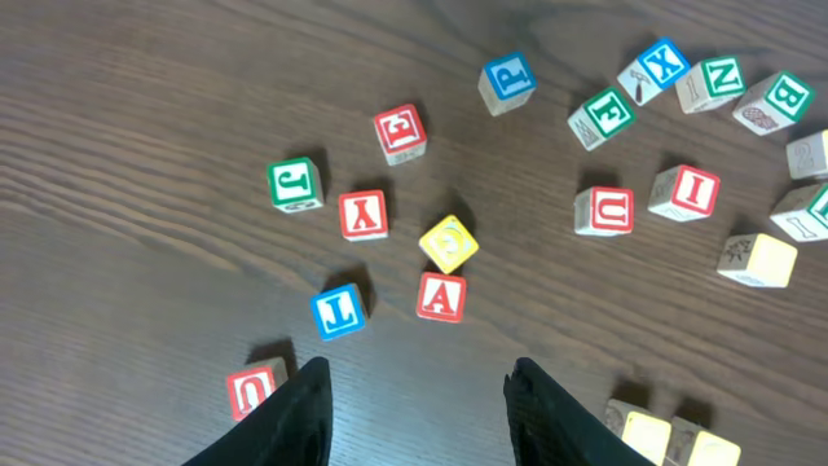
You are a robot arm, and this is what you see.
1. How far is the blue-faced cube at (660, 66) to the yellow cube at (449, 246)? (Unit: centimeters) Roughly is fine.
I get 20 cm.
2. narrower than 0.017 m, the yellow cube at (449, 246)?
nope
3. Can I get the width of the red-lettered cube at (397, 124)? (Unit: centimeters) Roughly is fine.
That'd be about 3 cm.
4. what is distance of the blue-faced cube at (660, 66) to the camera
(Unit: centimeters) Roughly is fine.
Looks like 30 cm.
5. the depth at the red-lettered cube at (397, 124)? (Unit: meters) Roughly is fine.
It's roughly 0.29 m from the lens.
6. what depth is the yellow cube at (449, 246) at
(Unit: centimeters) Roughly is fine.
Depth: 29 cm.
